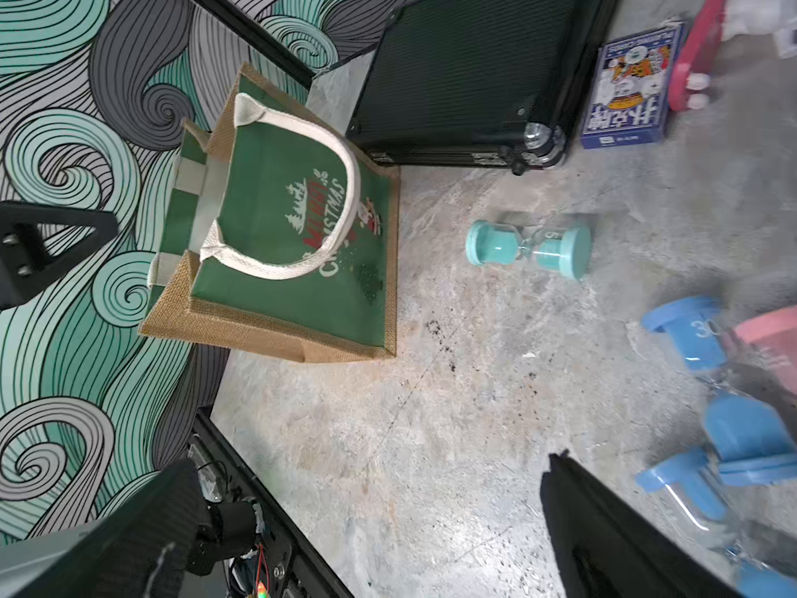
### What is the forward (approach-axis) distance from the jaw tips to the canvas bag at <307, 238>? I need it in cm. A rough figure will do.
28 centimetres.

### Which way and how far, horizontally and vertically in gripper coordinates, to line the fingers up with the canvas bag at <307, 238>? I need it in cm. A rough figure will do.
Left: 6 centimetres; down: 5 centimetres.

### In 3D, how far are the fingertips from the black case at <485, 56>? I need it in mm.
409 millimetres.

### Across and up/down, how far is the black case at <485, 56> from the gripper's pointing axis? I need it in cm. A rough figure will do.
Right: 13 centimetres; up: 11 centimetres.

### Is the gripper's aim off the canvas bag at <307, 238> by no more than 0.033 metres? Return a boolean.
False

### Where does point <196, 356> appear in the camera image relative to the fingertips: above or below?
Above.

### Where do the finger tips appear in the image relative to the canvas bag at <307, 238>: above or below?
Below.

